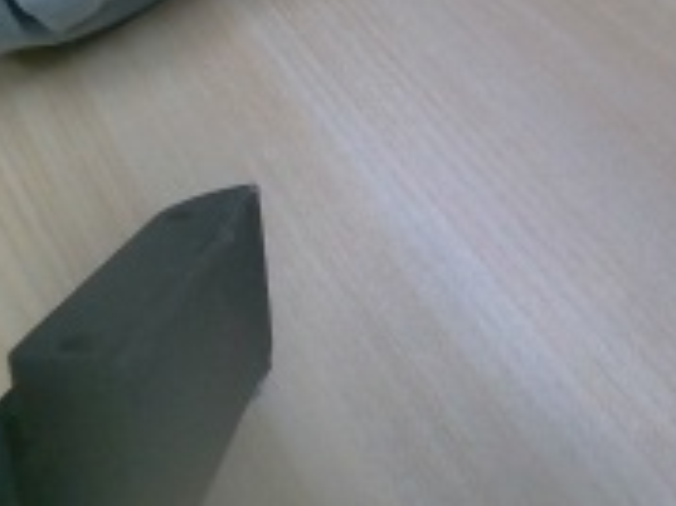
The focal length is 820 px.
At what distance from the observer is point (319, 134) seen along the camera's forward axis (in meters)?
0.15

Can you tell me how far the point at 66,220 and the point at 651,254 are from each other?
10.0 centimetres

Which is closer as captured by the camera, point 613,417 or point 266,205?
point 613,417

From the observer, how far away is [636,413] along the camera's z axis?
113 millimetres

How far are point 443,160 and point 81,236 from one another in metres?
0.06

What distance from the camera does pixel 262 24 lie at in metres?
0.17

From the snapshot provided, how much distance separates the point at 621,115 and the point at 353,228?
0.05 m

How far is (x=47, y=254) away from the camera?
151mm

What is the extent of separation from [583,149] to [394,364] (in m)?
0.05

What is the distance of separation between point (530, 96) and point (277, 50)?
0.05 m

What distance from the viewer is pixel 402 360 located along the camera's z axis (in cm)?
12.5

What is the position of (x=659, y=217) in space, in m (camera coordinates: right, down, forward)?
(0.051, -0.006, 0.126)

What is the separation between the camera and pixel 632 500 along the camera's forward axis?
108 millimetres

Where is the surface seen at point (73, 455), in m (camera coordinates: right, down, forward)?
(-0.020, 0.015, 0.070)

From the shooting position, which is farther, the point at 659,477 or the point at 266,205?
the point at 266,205

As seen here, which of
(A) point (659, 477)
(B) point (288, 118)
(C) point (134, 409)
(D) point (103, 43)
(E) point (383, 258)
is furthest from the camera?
(D) point (103, 43)

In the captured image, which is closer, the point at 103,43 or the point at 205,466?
the point at 205,466

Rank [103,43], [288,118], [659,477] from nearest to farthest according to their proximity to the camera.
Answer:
1. [659,477]
2. [288,118]
3. [103,43]

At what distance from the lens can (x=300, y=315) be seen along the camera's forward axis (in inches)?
5.21

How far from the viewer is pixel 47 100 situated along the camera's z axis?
0.562 ft

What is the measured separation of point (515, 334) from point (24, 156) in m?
0.10

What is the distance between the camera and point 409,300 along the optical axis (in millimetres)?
129

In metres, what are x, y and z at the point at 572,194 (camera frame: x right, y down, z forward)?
(0.039, -0.010, 0.131)
